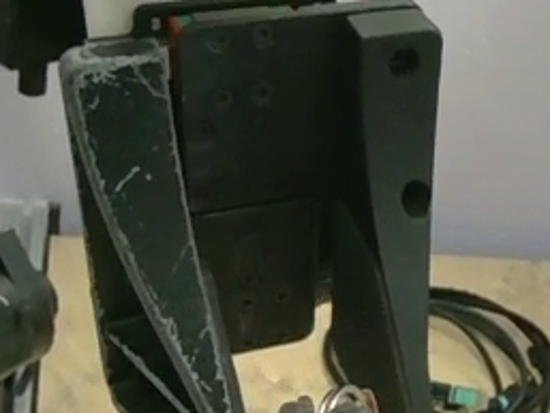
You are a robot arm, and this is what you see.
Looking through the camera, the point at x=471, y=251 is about 88.3 cm away.
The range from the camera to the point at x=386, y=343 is 21.6 cm.
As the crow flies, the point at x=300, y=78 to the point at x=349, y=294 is 5.6 cm.
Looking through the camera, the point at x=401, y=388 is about 21.0 cm away.
